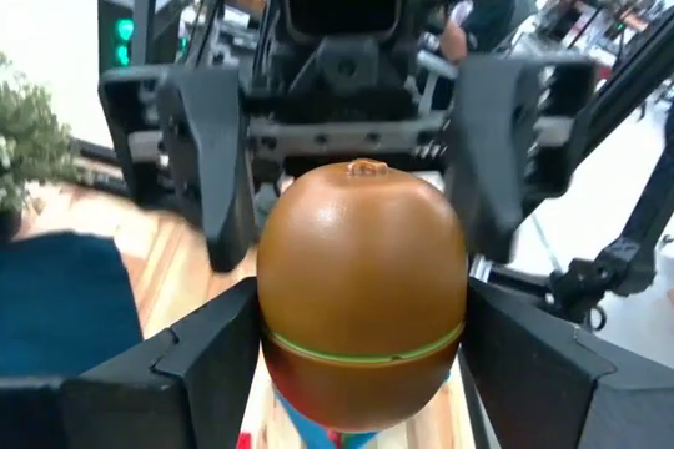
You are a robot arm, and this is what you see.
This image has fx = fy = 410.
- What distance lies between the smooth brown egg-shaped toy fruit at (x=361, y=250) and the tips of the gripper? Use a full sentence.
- The gap from the gripper tips to the smooth brown egg-shaped toy fruit is around 3cm.
